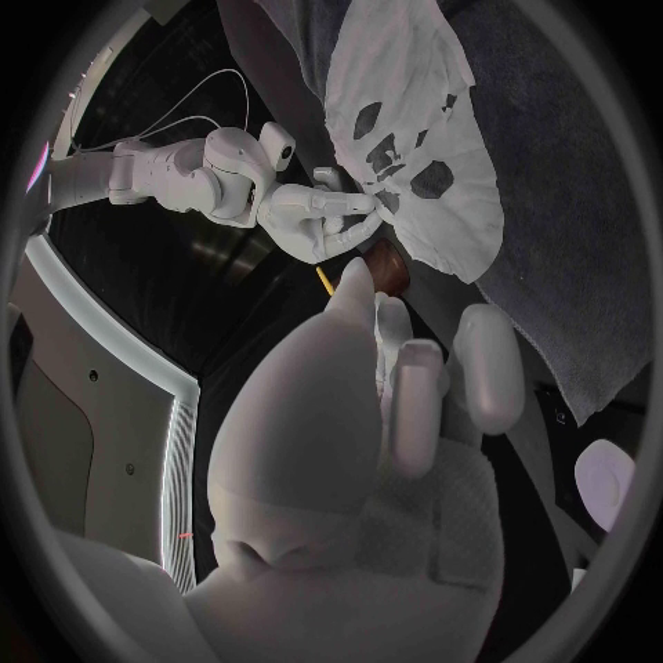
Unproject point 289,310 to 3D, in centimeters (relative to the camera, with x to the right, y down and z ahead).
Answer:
(-27.3, -10.6, 111.8)

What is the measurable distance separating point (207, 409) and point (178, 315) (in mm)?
629

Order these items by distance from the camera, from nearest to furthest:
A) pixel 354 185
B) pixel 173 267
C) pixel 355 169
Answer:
pixel 355 169, pixel 354 185, pixel 173 267

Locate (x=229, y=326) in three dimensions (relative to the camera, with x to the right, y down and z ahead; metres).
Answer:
(-0.782, -0.031, 1.278)

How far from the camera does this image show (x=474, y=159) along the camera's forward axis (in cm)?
7.0

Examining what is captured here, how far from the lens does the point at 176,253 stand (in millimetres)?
793

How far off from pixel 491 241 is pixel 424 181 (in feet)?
0.209

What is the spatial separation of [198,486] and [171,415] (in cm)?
49.0

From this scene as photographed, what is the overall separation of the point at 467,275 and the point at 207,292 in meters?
1.307

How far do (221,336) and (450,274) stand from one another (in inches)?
59.45

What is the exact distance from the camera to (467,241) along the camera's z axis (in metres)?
0.114

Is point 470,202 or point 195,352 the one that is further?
point 195,352

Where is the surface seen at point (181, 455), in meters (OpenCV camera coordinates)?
(-1.200, 0.778, 1.059)

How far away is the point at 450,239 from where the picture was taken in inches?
5.19

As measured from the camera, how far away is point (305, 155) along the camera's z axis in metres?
0.388

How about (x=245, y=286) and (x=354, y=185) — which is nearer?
(x=354, y=185)

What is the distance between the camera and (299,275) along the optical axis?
115.2 centimetres

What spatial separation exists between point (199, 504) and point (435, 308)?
68.23 inches

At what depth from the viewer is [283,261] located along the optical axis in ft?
3.732

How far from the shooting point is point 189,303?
1.014 meters

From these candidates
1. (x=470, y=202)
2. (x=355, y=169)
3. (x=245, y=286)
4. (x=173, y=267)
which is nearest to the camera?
(x=470, y=202)

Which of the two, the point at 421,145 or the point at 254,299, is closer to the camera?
the point at 421,145

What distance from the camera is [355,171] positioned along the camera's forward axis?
20.7cm
